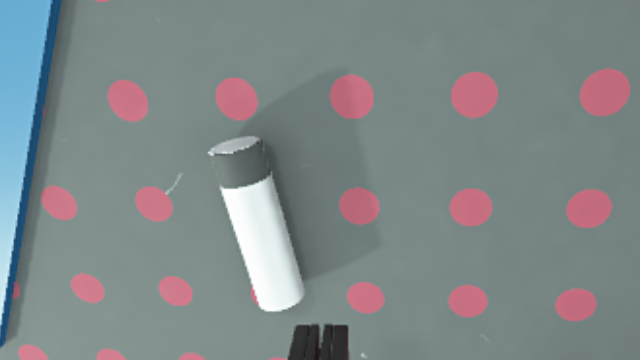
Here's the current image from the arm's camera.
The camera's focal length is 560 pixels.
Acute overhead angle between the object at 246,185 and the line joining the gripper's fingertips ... 80 deg
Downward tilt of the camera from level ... 64 deg
